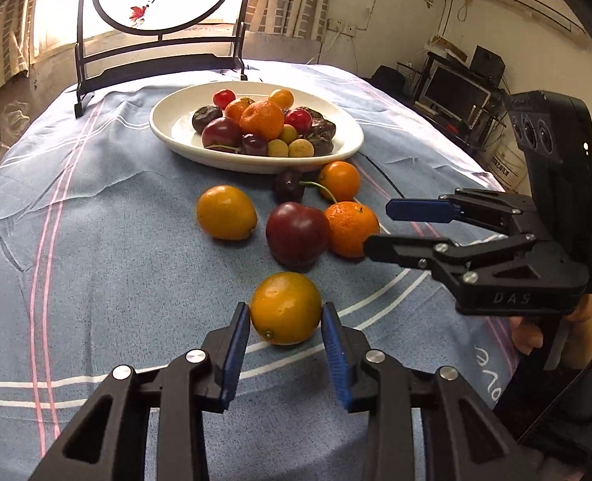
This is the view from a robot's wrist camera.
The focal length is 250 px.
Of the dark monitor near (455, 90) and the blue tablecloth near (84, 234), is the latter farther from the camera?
no
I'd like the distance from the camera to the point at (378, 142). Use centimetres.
34 cm.
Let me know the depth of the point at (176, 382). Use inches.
Depth: 2 in.
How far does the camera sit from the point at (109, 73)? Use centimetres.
That's 30 cm.
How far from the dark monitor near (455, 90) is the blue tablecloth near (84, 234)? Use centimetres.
Close to 181 cm.
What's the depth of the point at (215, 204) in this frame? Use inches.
It's roughly 6 in from the lens.
